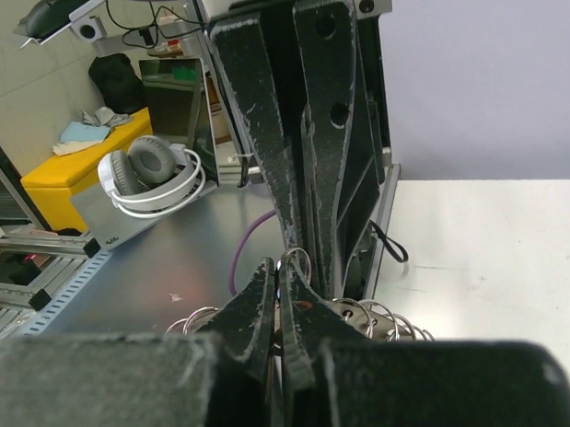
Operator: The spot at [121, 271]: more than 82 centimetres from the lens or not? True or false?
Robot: False
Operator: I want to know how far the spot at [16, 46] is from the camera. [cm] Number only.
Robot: 226
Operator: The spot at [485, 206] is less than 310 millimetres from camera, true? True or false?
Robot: False
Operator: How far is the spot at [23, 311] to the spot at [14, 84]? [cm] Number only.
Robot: 220
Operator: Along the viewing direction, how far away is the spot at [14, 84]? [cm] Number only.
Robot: 226
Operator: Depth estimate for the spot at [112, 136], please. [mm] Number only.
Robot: 2511
